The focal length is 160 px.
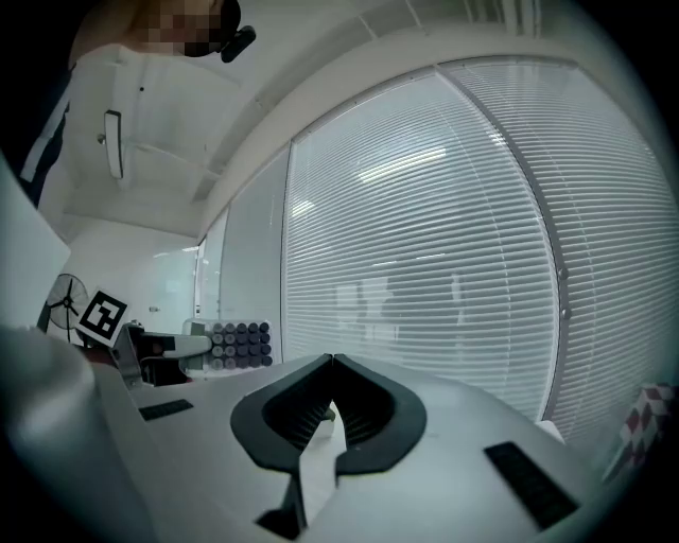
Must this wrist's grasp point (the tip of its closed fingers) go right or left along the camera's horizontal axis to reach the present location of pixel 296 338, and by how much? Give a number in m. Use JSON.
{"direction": "left", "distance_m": 0.189}

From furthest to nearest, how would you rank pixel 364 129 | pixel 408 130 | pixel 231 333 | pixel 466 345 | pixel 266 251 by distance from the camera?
1. pixel 266 251
2. pixel 364 129
3. pixel 408 130
4. pixel 466 345
5. pixel 231 333

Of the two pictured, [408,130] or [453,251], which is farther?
[408,130]

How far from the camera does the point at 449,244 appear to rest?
405mm

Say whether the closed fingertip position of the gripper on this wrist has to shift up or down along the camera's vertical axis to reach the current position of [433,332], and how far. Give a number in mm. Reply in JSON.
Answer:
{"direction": "down", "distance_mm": 116}

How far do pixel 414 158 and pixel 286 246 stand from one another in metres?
0.684

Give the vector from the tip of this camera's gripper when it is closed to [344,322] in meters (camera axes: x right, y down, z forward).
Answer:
(0.022, 0.128, 0.454)

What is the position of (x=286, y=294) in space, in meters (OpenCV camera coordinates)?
(-0.256, 0.105, 0.749)

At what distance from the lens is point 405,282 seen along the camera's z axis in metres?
0.464

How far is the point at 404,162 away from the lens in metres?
0.499

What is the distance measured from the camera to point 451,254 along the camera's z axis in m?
0.399

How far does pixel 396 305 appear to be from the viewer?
1.543 ft

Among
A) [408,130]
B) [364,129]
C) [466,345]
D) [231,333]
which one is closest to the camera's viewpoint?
[231,333]

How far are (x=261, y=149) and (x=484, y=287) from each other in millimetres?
1892

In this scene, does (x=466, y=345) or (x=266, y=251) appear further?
(x=266, y=251)

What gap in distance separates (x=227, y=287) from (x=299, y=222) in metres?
0.939

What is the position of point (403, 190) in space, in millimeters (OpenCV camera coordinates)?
(219, -284, 495)

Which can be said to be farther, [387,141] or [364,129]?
[364,129]

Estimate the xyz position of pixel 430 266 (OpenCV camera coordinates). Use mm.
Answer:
(261, -17, 429)

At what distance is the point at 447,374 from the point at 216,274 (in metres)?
1.896

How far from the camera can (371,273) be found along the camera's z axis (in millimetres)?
528

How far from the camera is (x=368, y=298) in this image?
523mm

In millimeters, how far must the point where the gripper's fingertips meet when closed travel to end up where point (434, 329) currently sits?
414

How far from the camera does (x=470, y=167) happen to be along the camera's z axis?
37.3 centimetres

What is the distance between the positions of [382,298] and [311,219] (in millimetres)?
481

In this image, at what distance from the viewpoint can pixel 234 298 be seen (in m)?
1.075

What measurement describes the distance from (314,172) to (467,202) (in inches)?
27.93
